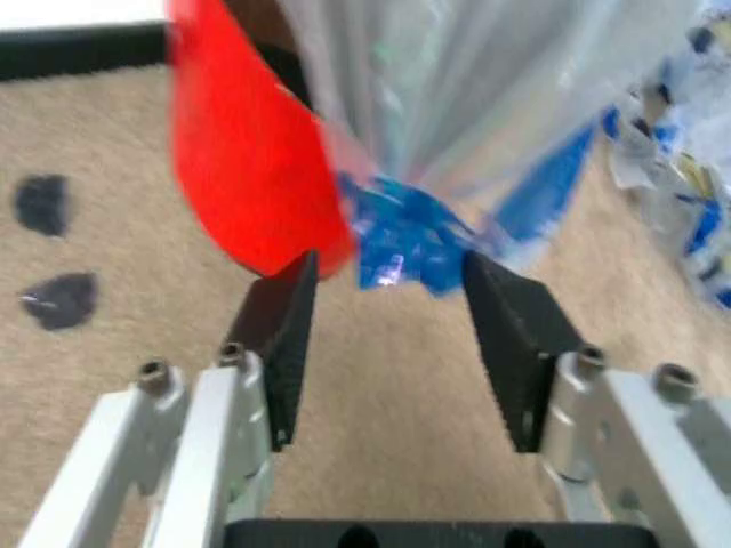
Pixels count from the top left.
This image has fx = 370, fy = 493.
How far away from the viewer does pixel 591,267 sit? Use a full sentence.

Pixel 591,267 lies at roughly 701 mm from the camera.

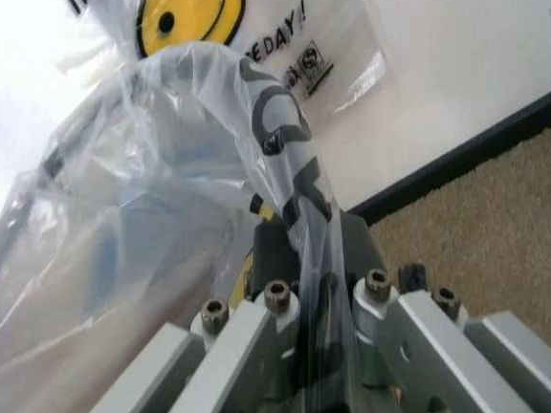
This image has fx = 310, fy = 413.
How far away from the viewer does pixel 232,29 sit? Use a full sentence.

Pixel 232,29 lies at roughly 339 mm from the camera.

